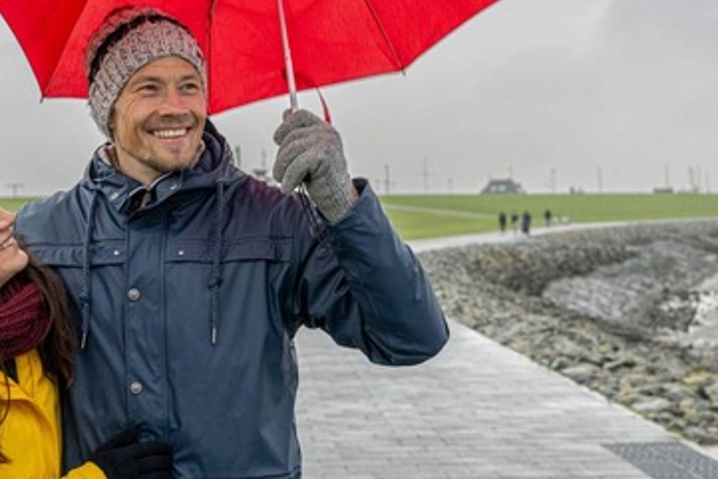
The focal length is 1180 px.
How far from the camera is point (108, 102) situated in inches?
106

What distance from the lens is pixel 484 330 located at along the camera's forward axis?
66.2 ft

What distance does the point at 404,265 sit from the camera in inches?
96.4

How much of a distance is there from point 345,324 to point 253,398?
0.83 feet

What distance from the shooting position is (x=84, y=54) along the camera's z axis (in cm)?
305

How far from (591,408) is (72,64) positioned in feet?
29.1

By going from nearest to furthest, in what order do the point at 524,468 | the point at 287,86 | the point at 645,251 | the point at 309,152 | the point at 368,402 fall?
1. the point at 309,152
2. the point at 287,86
3. the point at 524,468
4. the point at 368,402
5. the point at 645,251

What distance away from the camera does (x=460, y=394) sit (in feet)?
39.9

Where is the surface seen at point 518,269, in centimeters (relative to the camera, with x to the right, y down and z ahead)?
(570, 106, 4229)

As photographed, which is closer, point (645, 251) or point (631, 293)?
point (631, 293)

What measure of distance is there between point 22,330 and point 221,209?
488 mm

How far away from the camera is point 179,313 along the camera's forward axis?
98.7 inches

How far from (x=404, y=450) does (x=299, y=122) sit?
7.15m

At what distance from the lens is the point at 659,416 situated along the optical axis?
1129 cm

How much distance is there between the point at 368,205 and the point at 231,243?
33cm

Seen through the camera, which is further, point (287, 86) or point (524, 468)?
point (524, 468)

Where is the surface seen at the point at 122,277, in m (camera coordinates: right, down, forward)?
(-0.51, 0.08, 2.55)

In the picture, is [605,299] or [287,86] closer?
[287,86]

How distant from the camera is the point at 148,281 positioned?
253 cm

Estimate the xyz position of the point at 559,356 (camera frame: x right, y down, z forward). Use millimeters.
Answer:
(2789, 1627, 16405)

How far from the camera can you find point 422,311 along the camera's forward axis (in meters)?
2.48

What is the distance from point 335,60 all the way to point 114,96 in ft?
3.12

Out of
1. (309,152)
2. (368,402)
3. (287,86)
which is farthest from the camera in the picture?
(368,402)
